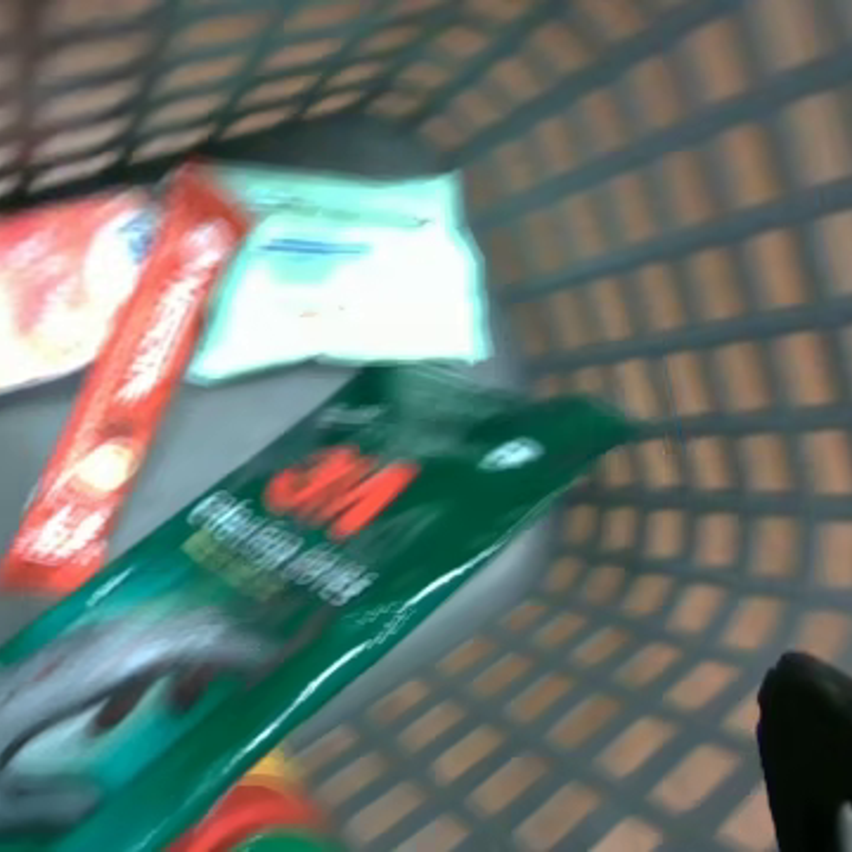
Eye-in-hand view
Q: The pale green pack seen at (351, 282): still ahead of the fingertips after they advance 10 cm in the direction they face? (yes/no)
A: yes
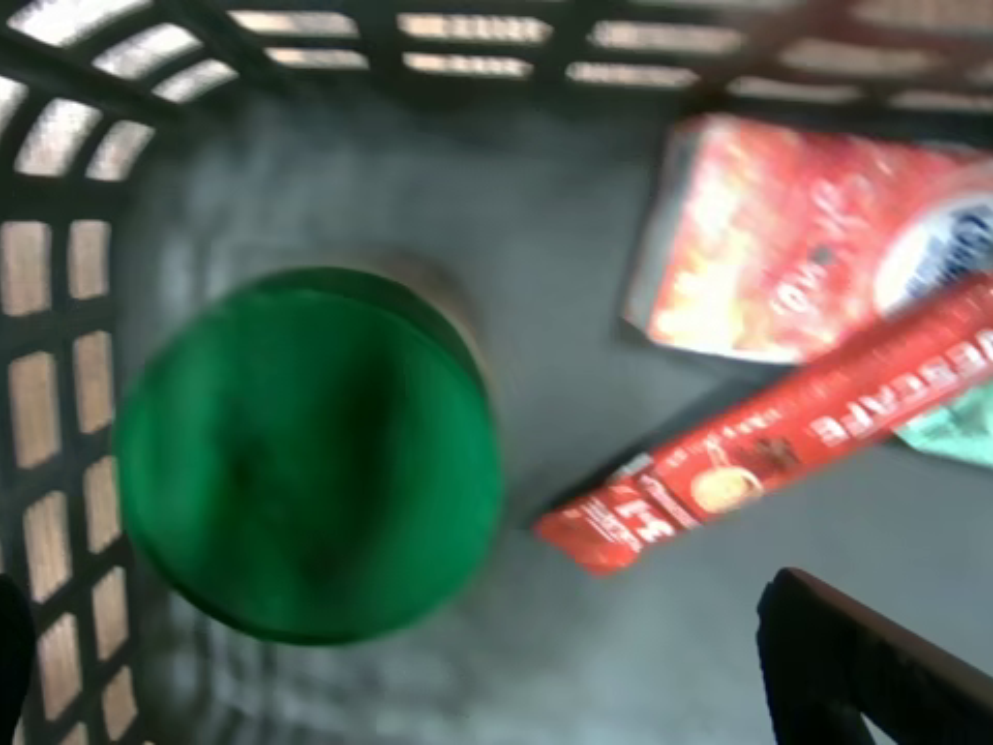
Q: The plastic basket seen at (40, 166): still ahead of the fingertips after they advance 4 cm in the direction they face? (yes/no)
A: yes
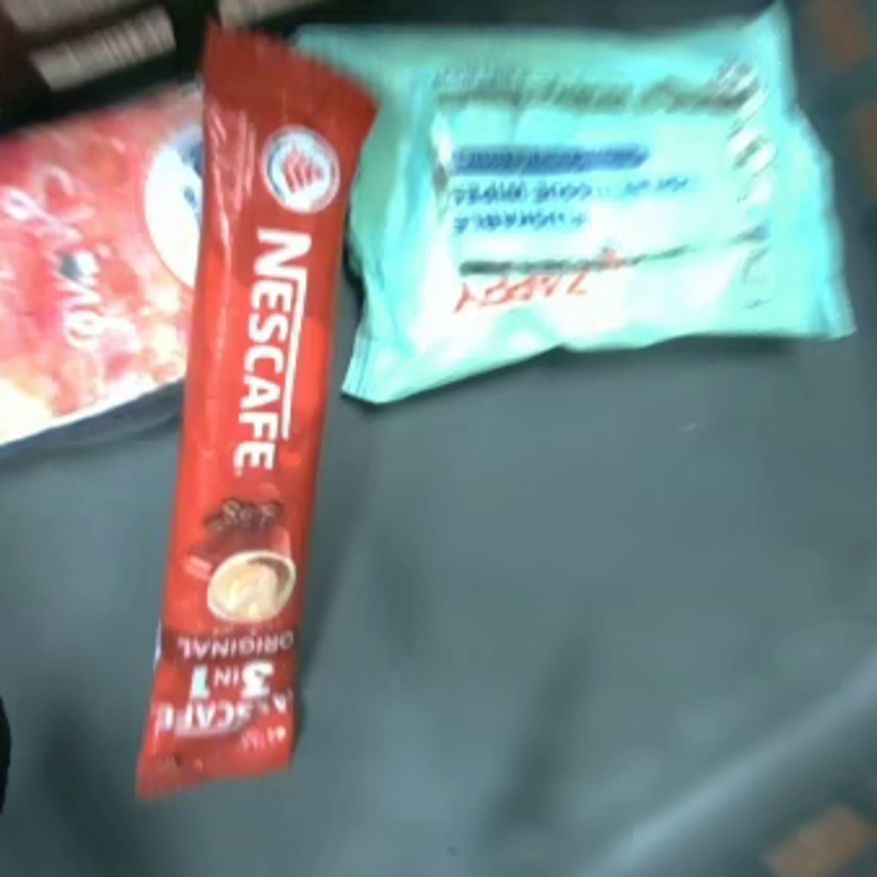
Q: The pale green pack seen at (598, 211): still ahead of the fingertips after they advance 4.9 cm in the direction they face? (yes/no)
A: yes
